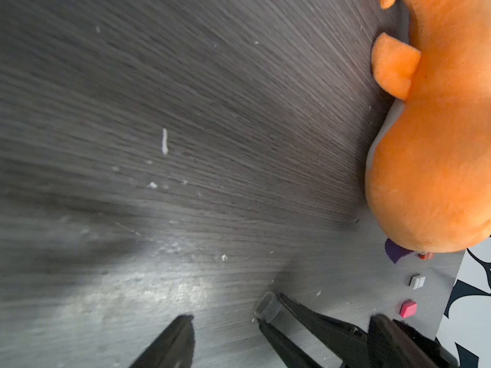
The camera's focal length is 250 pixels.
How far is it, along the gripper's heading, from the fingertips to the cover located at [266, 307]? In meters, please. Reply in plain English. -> The remaining forward travel before the fingers are even with the cover located at [266, 307] is 0.059 m.
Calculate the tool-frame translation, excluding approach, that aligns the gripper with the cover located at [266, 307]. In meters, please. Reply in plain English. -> The in-plane displacement from the gripper axis to the cover located at [266, 307] amounts to 0.007 m left and 0.059 m down.
